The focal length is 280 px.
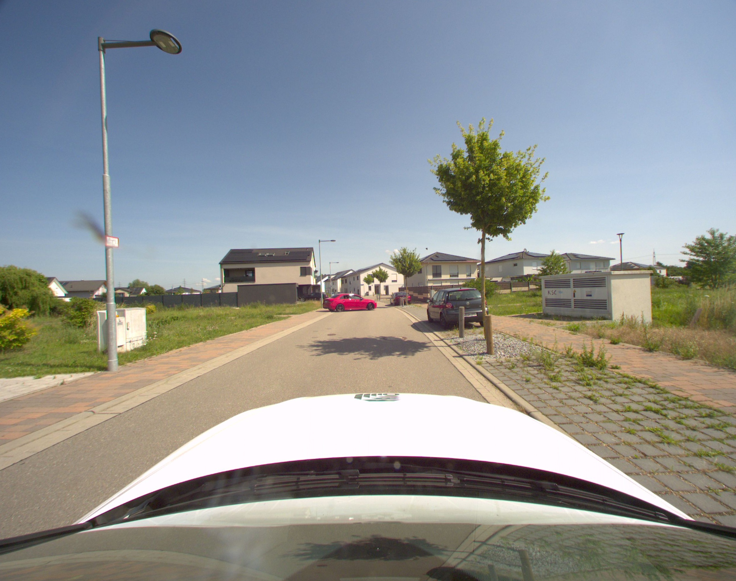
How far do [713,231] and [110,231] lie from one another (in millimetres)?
33513

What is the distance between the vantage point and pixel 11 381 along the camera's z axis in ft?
15.9

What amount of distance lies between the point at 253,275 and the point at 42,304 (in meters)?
23.6

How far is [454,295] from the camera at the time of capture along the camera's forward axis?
9.97m

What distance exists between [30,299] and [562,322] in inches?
2032

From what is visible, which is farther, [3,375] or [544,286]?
[544,286]

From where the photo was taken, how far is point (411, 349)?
6.90 m

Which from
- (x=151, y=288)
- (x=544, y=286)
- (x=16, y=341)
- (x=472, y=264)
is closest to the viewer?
(x=16, y=341)

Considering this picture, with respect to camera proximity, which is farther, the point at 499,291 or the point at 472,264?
the point at 472,264

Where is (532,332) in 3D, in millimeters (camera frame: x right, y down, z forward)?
(4686, 1261, 8077)

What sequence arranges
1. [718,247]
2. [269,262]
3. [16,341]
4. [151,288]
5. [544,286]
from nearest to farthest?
[16,341], [544,286], [718,247], [269,262], [151,288]

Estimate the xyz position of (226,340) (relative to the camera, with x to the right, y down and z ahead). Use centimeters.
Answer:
(-458, 159, 860)

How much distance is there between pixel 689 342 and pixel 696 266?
2486cm

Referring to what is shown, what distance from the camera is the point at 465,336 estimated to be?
318 inches

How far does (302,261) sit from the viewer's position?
43.2 meters

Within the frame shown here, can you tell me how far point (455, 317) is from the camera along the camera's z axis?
9.50 meters

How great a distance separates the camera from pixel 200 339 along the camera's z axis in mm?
8510

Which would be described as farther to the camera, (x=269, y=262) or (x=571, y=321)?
(x=269, y=262)

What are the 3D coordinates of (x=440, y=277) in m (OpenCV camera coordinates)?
(11.35, -1.95, 46.58)

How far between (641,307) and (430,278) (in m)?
36.2

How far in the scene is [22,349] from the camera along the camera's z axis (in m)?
7.30

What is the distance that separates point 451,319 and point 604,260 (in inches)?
2545

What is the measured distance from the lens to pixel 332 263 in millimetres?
46348
